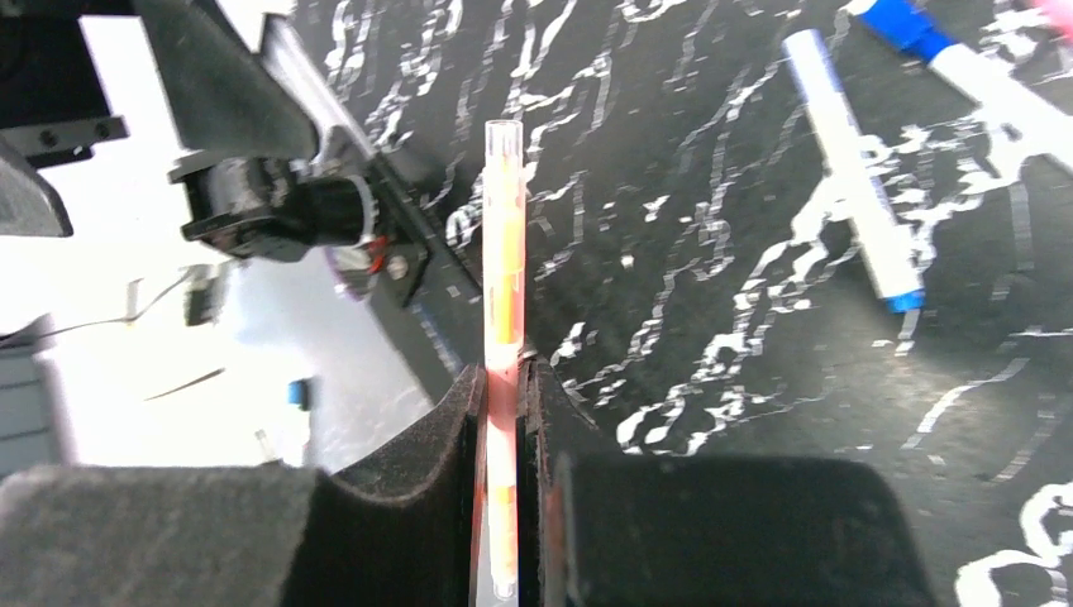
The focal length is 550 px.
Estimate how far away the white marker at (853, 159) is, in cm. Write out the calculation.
True size ≈ 12.3 cm
Edges: (803, 31), (911, 308)
Size in the image = sqrt((911 - 803)^2 + (308 - 31)^2) = 297 px
Distance = focal length * true size / size in the image = 550 * 12.3 / 297 = 22.8 cm
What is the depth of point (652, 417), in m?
0.312
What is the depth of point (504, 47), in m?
0.364
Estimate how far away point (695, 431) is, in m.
0.293
